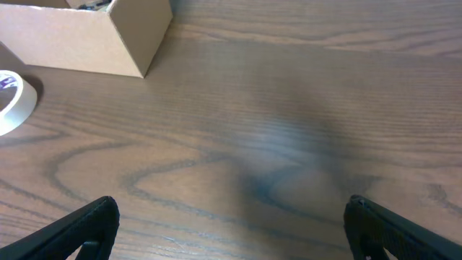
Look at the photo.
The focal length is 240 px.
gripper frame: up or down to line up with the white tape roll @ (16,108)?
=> down
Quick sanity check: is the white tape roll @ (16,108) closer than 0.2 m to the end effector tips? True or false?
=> false
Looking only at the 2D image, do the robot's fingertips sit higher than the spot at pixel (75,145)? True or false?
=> false
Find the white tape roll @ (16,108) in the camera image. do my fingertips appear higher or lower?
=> lower
